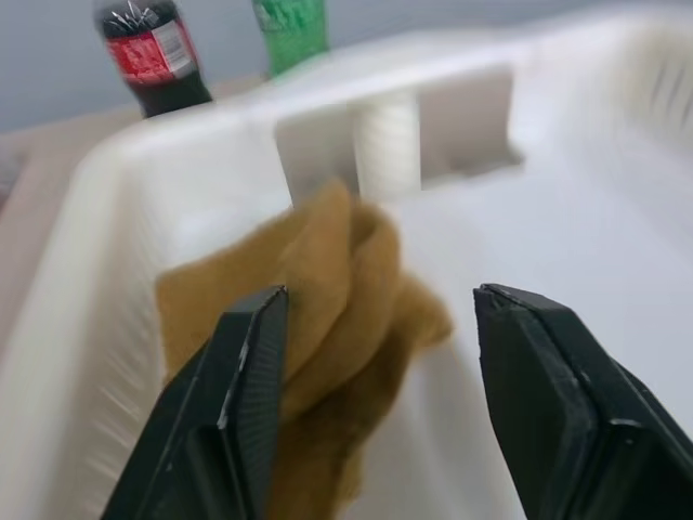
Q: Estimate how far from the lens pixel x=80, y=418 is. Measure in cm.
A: 10.5 cm
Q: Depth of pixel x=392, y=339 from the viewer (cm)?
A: 11.4 cm
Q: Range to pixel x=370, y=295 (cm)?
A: 10.7 cm
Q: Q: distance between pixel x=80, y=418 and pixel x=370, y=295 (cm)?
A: 7.9 cm
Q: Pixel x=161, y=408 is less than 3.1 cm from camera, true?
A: No
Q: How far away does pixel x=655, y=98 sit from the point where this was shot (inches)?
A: 7.4 in
